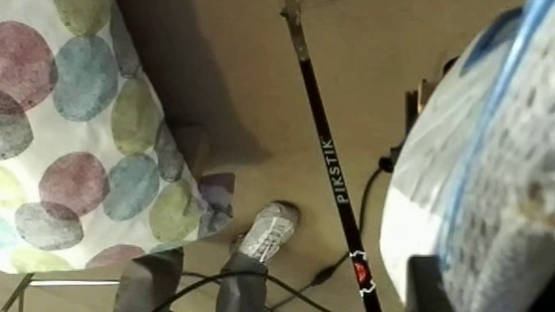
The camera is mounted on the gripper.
> Which is further off, point (73,152) or point (191,282)?
Point (191,282)
> Find the distance between point (260,100) and the camera.
Approx. 1.62 meters
> delta depth point (57,251) vs point (8,145)?
Approx. 0.20 meters
> depth of point (199,310)
Approx. 2.33 meters
> Need depth of point (280,54) from the camera.
Approx. 1.52 meters
> Tell me how far it is between point (280,54) and point (73,152).
Approx. 0.46 meters
